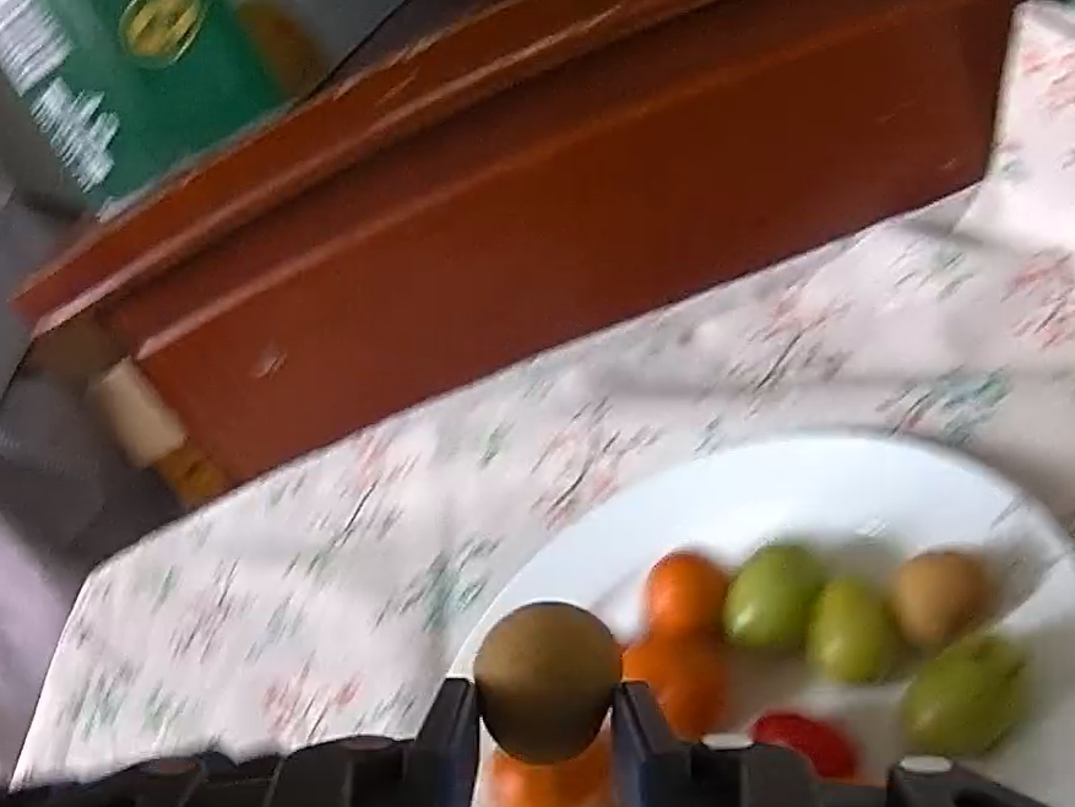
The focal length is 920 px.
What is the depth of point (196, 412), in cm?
44.2
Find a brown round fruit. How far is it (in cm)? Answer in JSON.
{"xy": [548, 661], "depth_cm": 14.2}
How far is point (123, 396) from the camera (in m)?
0.589
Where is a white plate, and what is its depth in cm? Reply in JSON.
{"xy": [868, 501], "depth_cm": 28.1}
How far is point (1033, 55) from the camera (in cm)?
26.6
